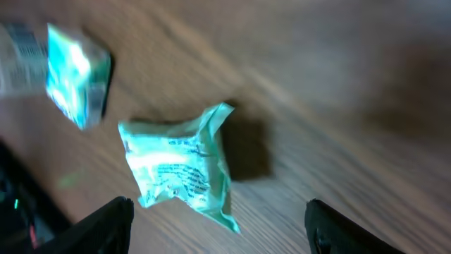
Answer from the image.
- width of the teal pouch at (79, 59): 5 cm.
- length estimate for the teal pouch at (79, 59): 8 cm.
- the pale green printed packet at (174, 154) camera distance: 14 cm.
